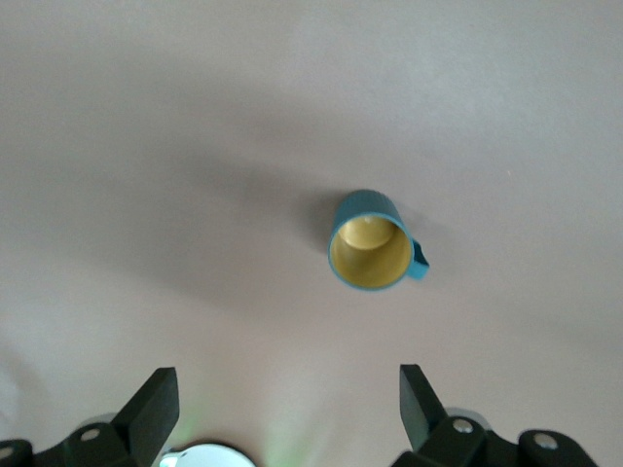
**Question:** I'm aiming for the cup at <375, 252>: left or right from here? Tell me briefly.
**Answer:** Compared with the jaws, the cup at <375, 252> is off to the right.

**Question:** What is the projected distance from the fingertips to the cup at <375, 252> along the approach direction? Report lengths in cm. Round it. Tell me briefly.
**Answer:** The gripper's remaining advance to be level with the cup at <375, 252> is 28cm.

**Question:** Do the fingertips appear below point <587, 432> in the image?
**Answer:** No.

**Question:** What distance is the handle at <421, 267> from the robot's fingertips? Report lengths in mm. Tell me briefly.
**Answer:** Measured at the fingertips, my distance to the handle at <421, 267> is 280mm.

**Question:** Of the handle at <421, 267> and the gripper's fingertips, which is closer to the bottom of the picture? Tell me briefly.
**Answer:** The gripper's fingertips are closer to the bottom edge than the handle at <421, 267>.

